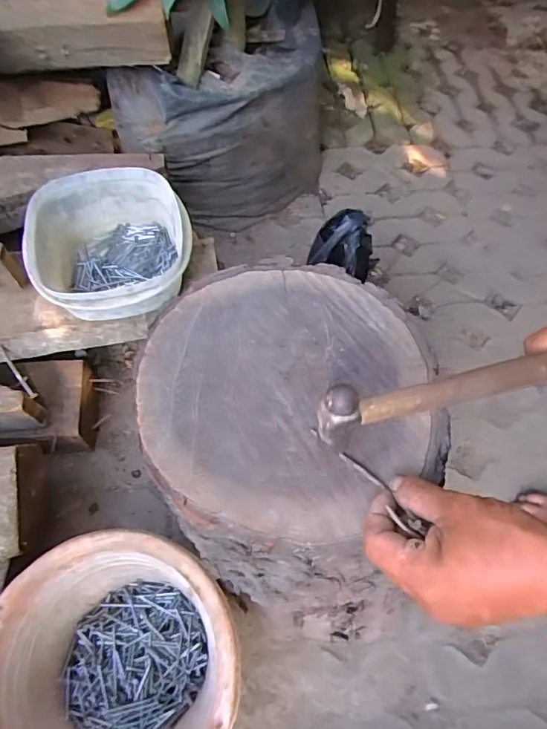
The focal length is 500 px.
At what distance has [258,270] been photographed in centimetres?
47.4

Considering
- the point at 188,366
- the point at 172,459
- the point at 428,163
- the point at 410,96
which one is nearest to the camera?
the point at 172,459

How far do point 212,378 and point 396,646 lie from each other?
0.460 meters

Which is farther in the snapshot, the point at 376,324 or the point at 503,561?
the point at 376,324

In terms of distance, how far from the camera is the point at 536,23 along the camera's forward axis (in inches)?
57.47

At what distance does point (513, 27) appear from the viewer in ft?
4.781

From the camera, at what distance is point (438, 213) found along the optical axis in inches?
40.88

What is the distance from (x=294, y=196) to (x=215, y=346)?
647 mm

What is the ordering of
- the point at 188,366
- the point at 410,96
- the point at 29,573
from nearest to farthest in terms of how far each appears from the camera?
1. the point at 188,366
2. the point at 29,573
3. the point at 410,96

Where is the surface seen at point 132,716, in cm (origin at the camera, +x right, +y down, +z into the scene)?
(-15.5, 38.9, 54.6)

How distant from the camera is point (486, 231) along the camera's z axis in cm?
102.1

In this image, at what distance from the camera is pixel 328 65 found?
129.7 centimetres

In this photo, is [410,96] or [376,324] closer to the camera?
[376,324]

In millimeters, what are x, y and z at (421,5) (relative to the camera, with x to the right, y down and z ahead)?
(435, -1054, 1452)

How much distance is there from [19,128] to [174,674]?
909 millimetres

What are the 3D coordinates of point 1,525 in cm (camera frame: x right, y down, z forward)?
(-29.7, 17.5, 54.0)

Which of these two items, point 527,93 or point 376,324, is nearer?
point 376,324

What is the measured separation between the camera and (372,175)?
3.561 ft

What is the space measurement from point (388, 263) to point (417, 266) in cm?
5.8

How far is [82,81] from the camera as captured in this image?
0.856 m

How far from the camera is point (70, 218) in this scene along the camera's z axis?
586mm

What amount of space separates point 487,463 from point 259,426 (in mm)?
518

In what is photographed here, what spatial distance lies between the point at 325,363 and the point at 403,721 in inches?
18.83
